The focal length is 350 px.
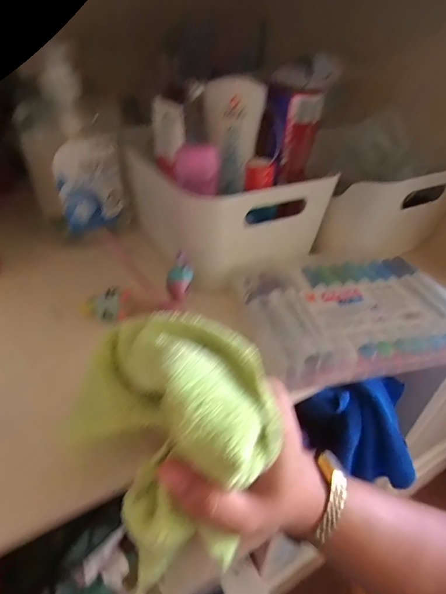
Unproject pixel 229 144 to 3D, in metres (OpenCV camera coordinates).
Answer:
(0.007, -0.148, 0.346)

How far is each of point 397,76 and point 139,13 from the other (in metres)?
0.396

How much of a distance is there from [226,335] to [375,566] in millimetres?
202

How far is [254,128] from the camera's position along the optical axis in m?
0.350

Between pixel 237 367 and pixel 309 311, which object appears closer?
pixel 237 367

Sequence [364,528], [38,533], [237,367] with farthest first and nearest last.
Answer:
[364,528], [38,533], [237,367]

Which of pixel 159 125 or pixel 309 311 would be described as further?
pixel 159 125

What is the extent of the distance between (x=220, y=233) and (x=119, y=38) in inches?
17.72

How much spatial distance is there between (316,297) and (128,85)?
0.524 meters

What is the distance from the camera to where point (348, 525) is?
9.80 inches

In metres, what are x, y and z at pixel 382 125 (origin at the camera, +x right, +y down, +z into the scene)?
(0.147, -0.158, 0.326)

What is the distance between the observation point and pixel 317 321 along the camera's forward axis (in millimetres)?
282

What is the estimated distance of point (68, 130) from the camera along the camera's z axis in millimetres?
348

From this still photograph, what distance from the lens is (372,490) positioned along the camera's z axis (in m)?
0.271

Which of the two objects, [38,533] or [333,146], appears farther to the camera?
[333,146]

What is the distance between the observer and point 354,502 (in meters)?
0.257

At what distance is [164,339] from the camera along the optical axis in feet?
0.577

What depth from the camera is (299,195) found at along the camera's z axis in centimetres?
32.3

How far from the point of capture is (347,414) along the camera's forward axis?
1.411 feet

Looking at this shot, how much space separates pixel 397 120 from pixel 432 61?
0.184m

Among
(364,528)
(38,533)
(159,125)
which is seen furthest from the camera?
(159,125)

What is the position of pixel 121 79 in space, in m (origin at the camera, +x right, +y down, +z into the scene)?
(-0.170, -0.366, 0.596)

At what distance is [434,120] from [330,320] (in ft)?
1.540
